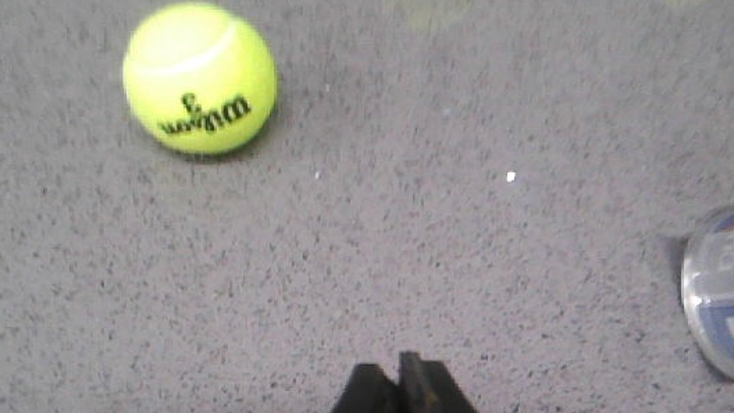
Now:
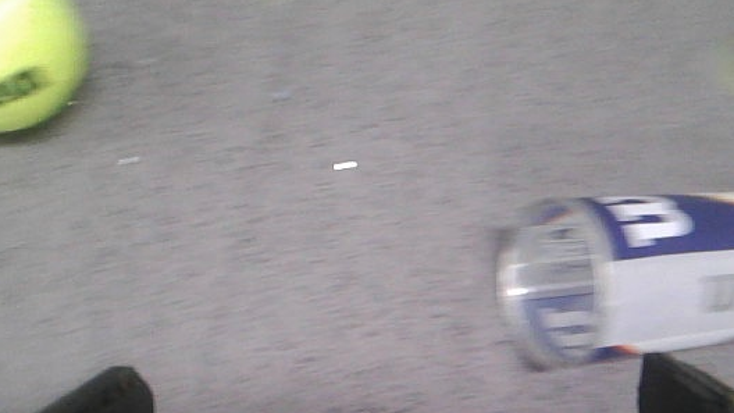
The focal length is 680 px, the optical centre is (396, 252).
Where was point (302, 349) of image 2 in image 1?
[481, 348]
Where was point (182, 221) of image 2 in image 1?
[365, 229]
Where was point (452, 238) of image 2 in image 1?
[623, 244]
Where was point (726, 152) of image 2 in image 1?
out of view
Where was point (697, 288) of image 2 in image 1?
out of view
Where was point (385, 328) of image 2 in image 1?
[561, 331]
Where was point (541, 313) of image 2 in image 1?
[727, 322]
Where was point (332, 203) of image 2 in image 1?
[502, 211]
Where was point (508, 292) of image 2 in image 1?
[691, 300]
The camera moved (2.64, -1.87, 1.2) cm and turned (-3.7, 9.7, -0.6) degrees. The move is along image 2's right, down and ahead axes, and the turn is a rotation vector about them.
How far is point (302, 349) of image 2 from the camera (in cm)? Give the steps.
Same point in image 1: (481, 348)
Lens distortion: small
With the camera's turn undone = (481, 348) rotated by (3.7, -9.7, 0.6) degrees = (364, 303)
Shift in x = 364 - 302 = 62 px
Pixels from centre = 364 - 396 = -32 px
Depth = (focal length * move right - pixels from centre * move ahead) / shift = (680 * 2.64 - (-32) * 1.2) / 62 = (1795.2 - (-38.4)) / 62 = 1833.6 / 62 = 29.6 cm
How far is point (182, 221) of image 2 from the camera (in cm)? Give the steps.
Same point in image 1: (365, 229)
Lens distortion: small
With the camera's turn undone = (365, 229) rotated by (3.7, -9.7, 0.6) degrees = (248, 183)
Shift in x = 248 - 182 = 66 px
Pixels from centre = 248 - 396 = -148 px
Depth = (focal length * move right - pixels from centre * move ahead) / shift = (680 * 2.64 - (-148) * 1.2) / 66 = (1795.2 - (-177.6)) / 66 = 1972.8 / 66 = 29.9 cm
